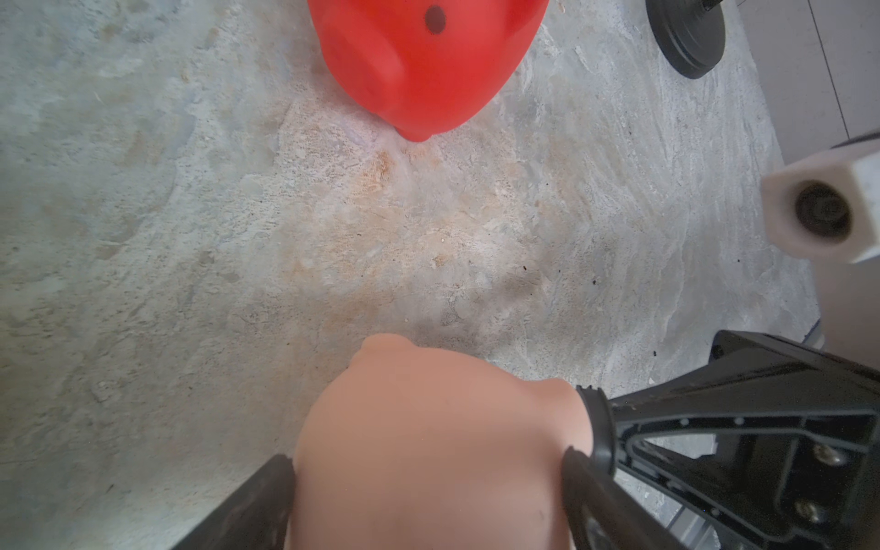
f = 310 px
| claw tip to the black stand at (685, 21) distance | 0.45m. |
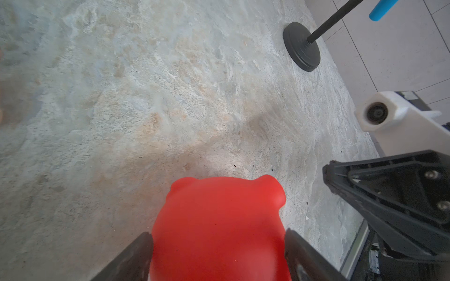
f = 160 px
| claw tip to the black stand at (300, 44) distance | 0.42m. |
